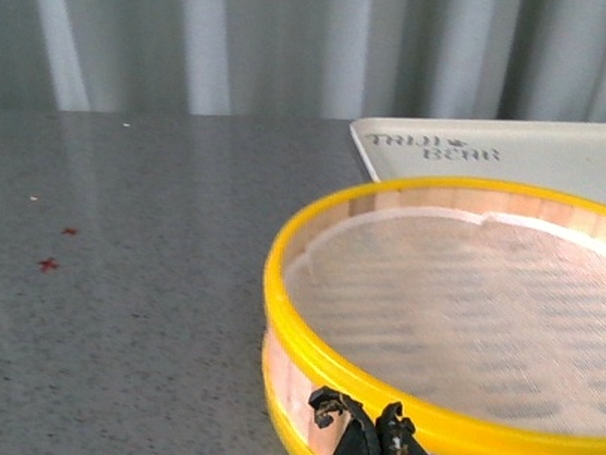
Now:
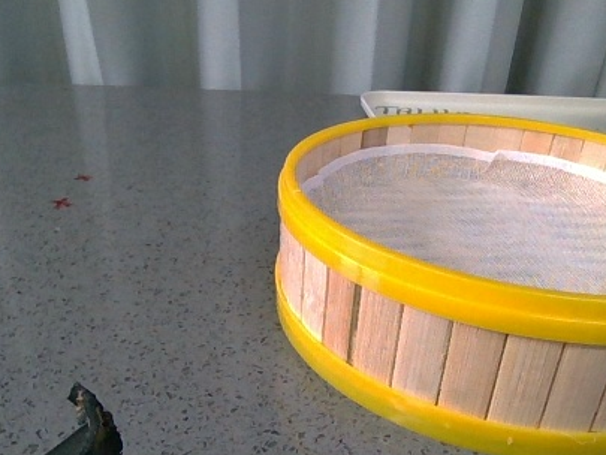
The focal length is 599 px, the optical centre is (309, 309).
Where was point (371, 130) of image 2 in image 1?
[359, 198]
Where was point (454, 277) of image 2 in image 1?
[437, 414]
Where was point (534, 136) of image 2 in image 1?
[523, 200]
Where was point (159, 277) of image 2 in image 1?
[147, 357]
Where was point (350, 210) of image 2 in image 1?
[338, 286]
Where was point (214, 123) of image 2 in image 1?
[203, 158]
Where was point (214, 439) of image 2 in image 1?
out of view
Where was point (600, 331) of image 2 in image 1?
out of view
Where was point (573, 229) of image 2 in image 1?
[561, 303]
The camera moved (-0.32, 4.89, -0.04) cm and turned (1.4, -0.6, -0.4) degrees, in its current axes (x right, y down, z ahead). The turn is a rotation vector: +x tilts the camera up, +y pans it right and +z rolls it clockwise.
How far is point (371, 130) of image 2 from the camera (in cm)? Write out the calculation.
In image 1: (359, 198)
Lens distortion: small
Without the rotation = (359, 198) rotated by (-1.4, 0.6, 0.4) degrees = (366, 213)
Shift in y = 213 - 130 = 83 px
Pixels from centre = 213 - 309 = -96 px
Depth = (focal length * move down - pixels from centre * move ahead) / shift = (599 * 4.89 - (-96) * (-0.04)) / 83 = (2929.11 - 3.84) / 83 = 2925.27 / 83 = 35.2 cm
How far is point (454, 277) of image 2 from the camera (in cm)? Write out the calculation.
In image 1: (437, 414)
Lens distortion: small
Without the rotation = (437, 414) rotated by (-1.4, 0.6, 0.4) degrees = (443, 430)
Shift in y = 430 - 277 = 153 px
Pixels from centre = 430 - 309 = 121 px
Depth = (focal length * move down - pixels from centre * move ahead) / shift = (599 * 4.89 - 121 * (-0.04)) / 153 = (2929.11 - (-4.84)) / 153 = 2933.95 / 153 = 19.2 cm
